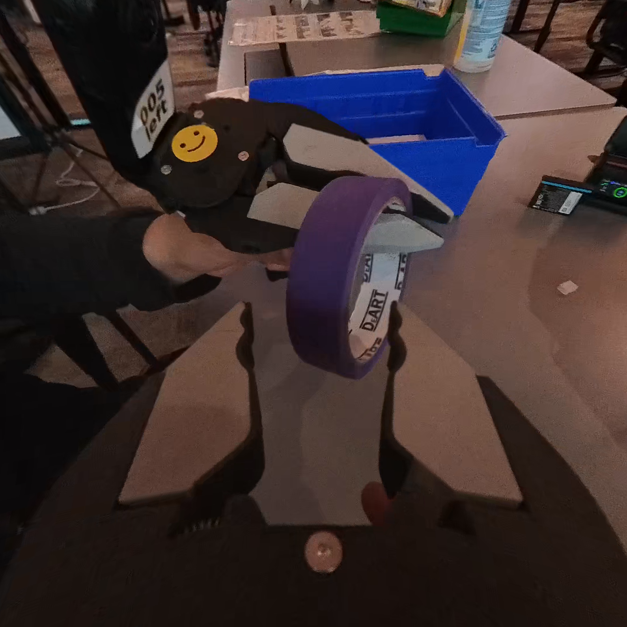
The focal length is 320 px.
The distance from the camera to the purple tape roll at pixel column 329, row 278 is 11.9 cm.
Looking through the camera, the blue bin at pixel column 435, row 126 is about 49.0 cm away.
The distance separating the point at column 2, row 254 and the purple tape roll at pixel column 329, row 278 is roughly 33.0 cm.
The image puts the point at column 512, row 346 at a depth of 29.5 cm.
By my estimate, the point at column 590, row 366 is 27.7 cm from the camera.
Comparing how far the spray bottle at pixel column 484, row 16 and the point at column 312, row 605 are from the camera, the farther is the spray bottle at pixel column 484, row 16.
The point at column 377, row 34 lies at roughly 94.2 cm from the camera.
